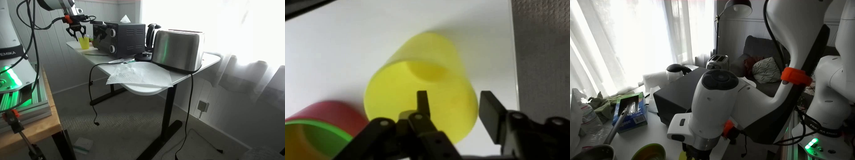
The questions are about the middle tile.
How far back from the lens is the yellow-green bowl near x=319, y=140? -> 28.8 cm
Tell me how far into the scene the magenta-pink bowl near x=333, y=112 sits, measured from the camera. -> 22.9 cm
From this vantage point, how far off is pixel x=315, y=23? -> 21.5 cm
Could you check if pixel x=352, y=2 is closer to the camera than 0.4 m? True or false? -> True
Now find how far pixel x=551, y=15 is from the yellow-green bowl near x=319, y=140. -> 93.8 cm
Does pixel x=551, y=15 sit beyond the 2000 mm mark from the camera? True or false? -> False
